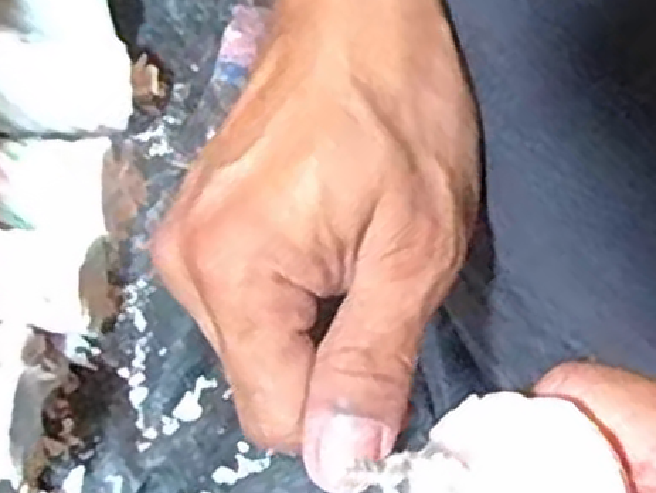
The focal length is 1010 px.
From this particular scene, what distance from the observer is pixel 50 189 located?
537mm

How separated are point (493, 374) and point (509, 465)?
0.215 feet

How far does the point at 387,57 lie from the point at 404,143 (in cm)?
2.6

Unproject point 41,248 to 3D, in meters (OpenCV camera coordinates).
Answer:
(-0.151, 0.001, 0.527)

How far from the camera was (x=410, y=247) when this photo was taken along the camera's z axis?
0.242m

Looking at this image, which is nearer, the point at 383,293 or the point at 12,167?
the point at 383,293

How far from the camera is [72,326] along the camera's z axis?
20.99 inches

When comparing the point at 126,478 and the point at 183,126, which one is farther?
the point at 183,126

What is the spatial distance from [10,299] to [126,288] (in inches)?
2.71

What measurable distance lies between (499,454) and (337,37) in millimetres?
111

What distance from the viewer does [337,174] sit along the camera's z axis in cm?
23.7

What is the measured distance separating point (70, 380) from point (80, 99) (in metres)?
0.156

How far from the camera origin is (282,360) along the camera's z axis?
0.803 feet

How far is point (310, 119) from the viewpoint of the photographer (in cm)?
24.5

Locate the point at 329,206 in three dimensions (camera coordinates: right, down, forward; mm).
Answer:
(0, -9, 238)

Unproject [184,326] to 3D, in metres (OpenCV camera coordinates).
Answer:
(-0.078, 0.043, 0.544)

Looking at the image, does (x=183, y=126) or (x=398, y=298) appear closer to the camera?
(x=398, y=298)

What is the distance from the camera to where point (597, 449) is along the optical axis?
9.37 inches

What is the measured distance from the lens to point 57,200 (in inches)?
21.09

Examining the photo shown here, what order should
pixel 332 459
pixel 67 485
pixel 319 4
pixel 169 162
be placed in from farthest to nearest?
pixel 169 162 → pixel 67 485 → pixel 319 4 → pixel 332 459

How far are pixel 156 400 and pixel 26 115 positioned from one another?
17.2 cm

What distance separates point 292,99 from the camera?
25.2 cm

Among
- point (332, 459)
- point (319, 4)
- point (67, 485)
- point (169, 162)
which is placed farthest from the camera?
point (169, 162)
